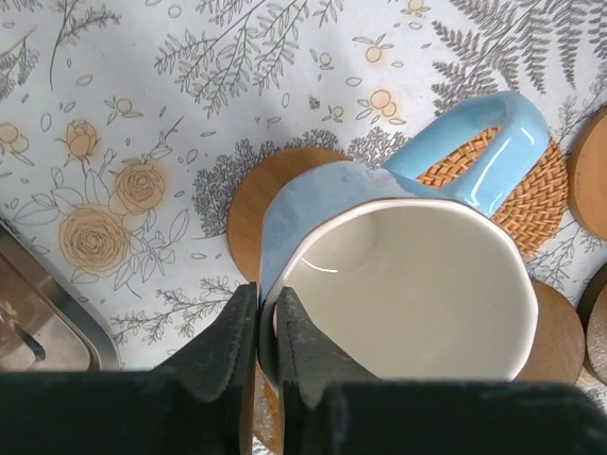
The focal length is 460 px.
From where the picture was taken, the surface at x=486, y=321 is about 149 millimetres away.
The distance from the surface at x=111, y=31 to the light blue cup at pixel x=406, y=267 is 189 millimetres.
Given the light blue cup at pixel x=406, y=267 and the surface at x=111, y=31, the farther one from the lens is the surface at x=111, y=31.
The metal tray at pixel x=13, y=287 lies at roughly 246 millimetres from the camera.
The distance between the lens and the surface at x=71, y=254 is 251 millimetres.
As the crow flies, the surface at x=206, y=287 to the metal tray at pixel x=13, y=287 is 109 millimetres.
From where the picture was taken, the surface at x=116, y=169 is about 245 millimetres away.
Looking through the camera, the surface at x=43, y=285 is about 247 millimetres away.
